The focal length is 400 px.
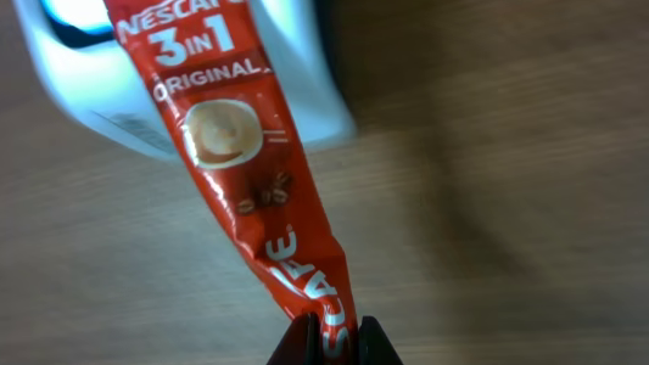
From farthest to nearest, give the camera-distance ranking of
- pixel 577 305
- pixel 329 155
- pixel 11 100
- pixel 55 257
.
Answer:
pixel 11 100 > pixel 55 257 > pixel 329 155 > pixel 577 305

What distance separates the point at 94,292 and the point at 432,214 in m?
0.16

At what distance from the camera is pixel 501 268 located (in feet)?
0.44

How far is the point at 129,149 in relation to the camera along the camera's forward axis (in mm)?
194

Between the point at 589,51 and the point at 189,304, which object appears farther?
the point at 189,304

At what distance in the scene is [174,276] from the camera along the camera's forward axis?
17.8 cm

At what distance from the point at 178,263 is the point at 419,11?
0.15m

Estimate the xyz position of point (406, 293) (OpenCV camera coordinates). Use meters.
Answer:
(0.030, 0.041, 0.144)

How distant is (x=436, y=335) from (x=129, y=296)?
0.453ft

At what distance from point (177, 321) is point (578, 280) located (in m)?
0.16

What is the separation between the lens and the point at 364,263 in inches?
5.94

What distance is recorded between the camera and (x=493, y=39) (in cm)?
14.5

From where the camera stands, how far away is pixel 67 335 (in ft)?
0.63

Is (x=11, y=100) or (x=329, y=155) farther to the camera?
(x=11, y=100)

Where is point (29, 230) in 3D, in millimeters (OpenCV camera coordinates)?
(-154, 25, 210)

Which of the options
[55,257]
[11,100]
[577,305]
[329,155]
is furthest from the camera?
[11,100]

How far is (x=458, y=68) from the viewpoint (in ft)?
0.49

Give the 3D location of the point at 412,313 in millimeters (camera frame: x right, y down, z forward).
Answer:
(32, 48, 143)

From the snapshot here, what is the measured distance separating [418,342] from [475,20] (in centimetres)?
12.2

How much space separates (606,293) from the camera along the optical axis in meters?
0.12

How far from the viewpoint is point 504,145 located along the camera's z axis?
0.14 m

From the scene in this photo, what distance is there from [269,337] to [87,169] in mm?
127

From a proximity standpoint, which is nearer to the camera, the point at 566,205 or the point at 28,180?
the point at 566,205
